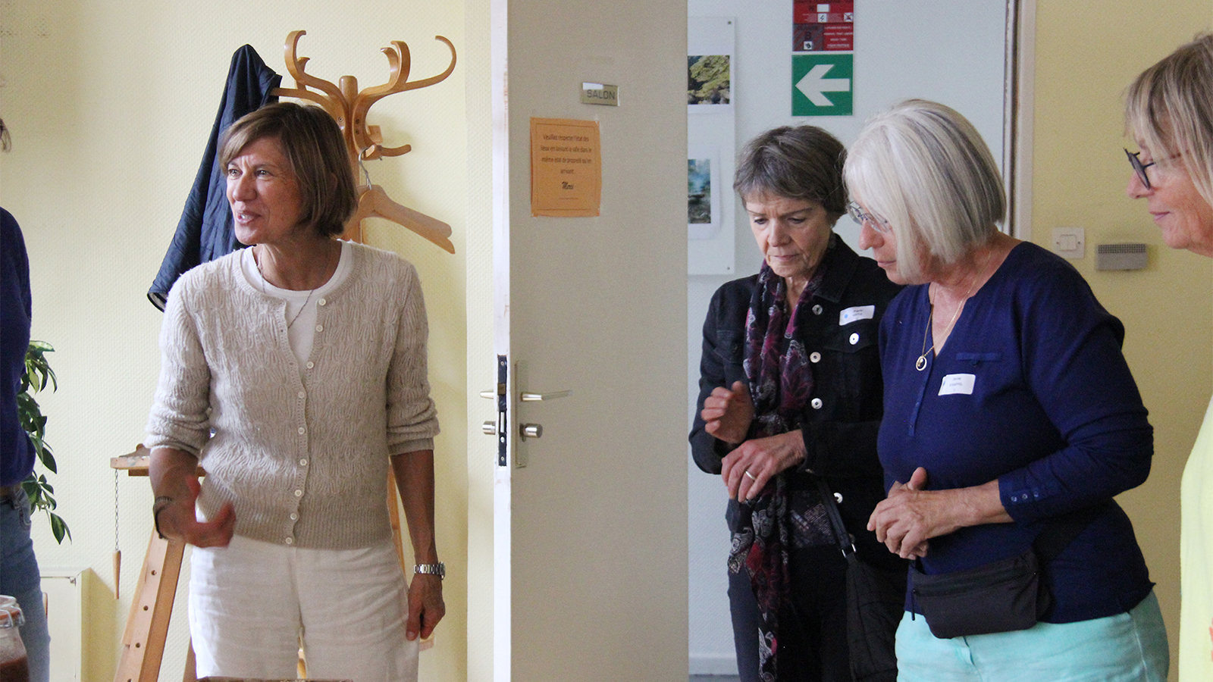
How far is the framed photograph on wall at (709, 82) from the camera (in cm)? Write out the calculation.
Edge pixels: (709, 55), (709, 104)
True span ≈ 16.9 cm
Span in the image = 104 - 55 = 49 px
Focal length ≈ 910 px
Distance = focal length · true span / span in the image = 910 · 16.9 / 49 = 313.9 cm
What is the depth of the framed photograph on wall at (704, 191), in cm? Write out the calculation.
Edge pixels: (704, 144), (705, 239)
True span ≈ 33.1 cm
Span in the image = √((705 - 704)² + (239 - 144)²) = 95 px
Distance = focal length · true span / span in the image = 910 · 33.1 / 95 = 317.1 cm
